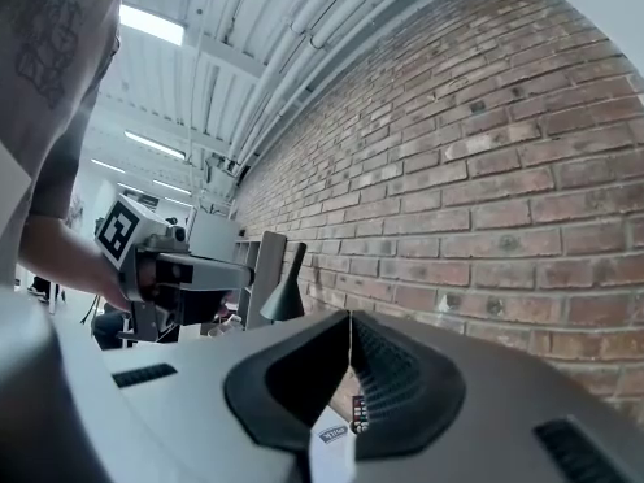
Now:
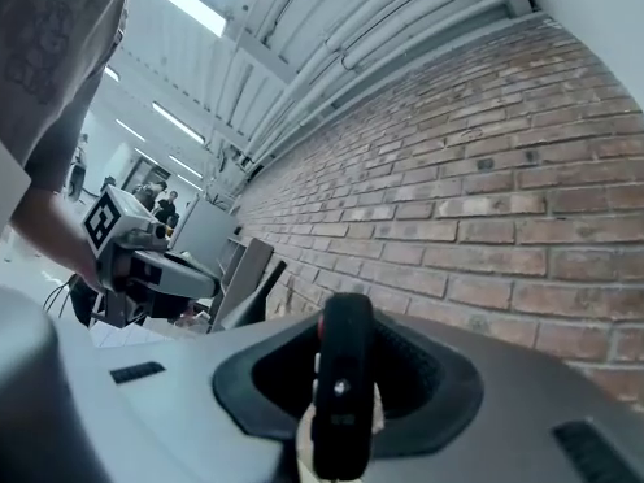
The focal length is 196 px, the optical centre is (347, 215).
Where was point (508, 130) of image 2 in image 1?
[491, 73]
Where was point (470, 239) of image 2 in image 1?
[481, 173]
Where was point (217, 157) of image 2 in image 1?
[201, 169]
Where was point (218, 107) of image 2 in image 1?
[192, 118]
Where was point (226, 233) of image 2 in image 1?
[232, 237]
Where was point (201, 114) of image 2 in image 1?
[176, 130]
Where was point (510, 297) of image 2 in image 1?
[530, 213]
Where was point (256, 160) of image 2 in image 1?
[242, 161]
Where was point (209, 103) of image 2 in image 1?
[181, 116]
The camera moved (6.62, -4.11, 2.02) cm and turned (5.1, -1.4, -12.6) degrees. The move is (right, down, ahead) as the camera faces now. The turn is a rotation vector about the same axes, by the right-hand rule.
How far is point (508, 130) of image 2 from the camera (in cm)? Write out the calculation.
In image 1: (491, 73)
Lens distortion: too large to triangulate
Estimated depth ≈ 39.5 cm
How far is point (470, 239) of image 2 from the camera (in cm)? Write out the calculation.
In image 1: (481, 173)
Lens distortion: too large to triangulate
Estimated depth ≈ 35.9 cm
